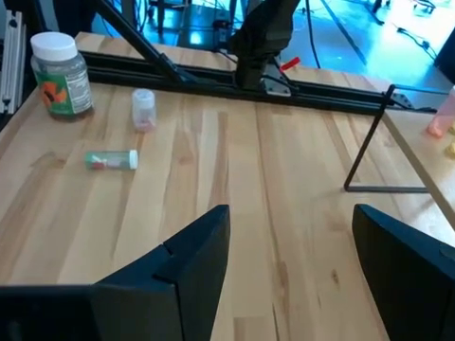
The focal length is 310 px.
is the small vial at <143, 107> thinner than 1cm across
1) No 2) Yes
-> 1
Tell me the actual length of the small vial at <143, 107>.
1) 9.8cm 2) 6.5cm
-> 2
